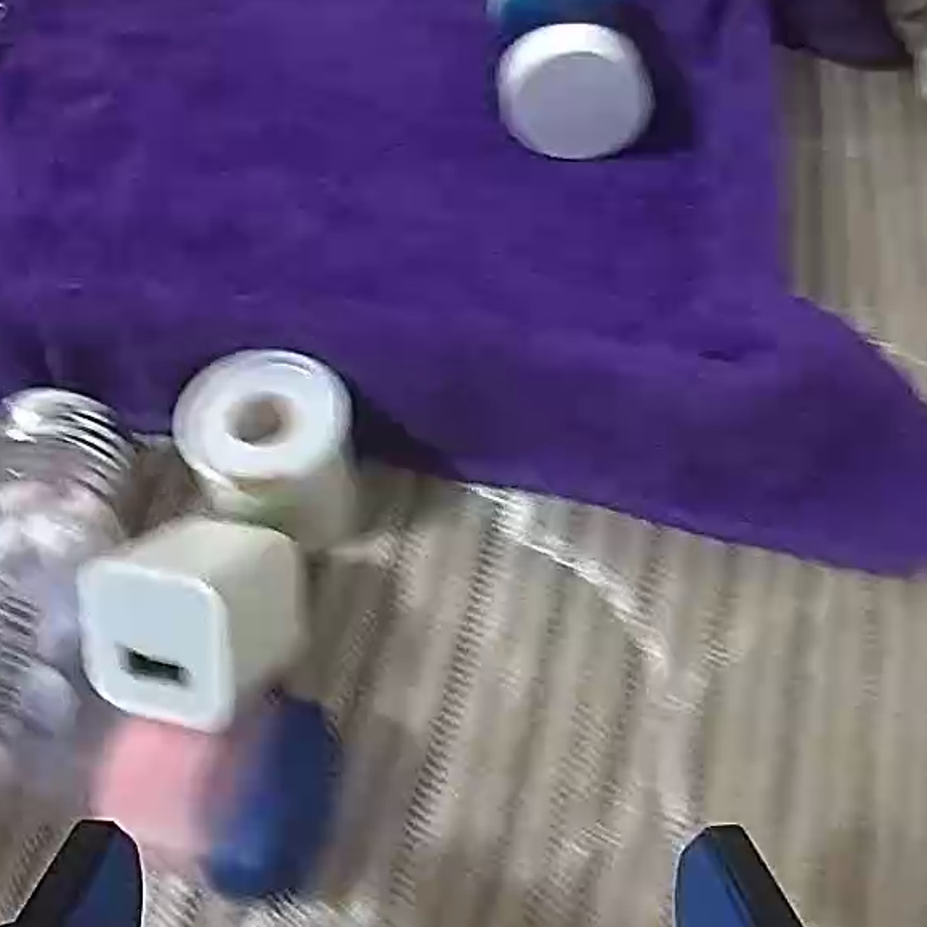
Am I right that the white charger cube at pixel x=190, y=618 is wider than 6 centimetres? No.
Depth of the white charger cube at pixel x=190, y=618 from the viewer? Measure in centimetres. Around 15.1 centimetres.
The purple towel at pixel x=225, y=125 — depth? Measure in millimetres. Around 257 millimetres.
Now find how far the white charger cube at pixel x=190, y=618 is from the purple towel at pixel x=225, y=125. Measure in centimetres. Around 17.3 centimetres.
